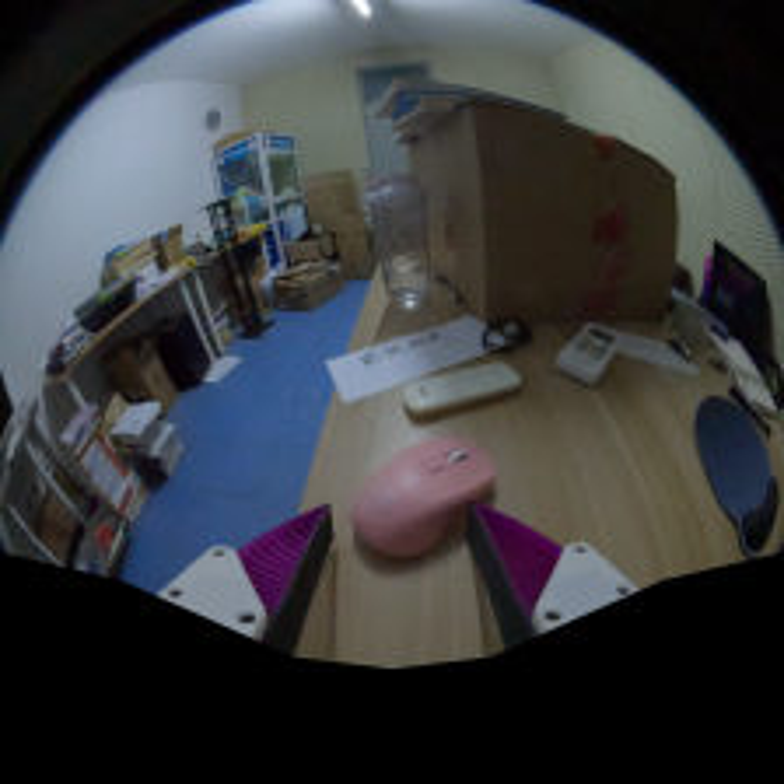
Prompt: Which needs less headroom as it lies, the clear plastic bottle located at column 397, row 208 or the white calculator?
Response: white calculator

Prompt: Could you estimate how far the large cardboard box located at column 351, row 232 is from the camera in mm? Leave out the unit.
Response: 2759

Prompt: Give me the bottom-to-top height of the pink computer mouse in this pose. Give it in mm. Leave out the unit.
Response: 36

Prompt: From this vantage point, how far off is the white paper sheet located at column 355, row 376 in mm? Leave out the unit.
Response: 356

